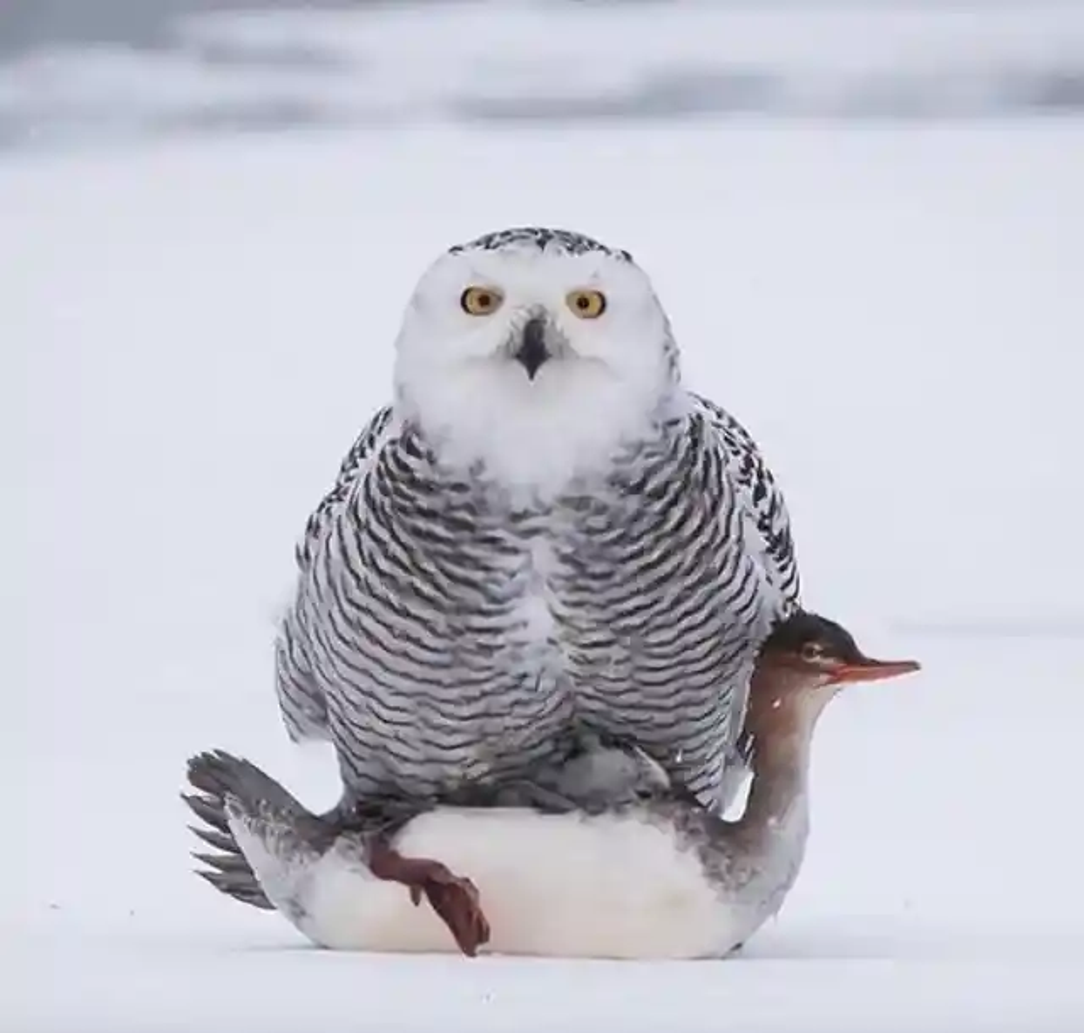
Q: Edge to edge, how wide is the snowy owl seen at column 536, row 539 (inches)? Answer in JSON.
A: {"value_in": 14.6}
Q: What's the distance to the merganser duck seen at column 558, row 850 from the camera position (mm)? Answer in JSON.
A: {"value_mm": 2362}
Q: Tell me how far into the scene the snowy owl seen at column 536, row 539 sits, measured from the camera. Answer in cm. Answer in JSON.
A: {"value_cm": 234.5}
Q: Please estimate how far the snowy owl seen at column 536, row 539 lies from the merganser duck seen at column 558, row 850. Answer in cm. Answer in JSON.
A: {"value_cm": 20.7}
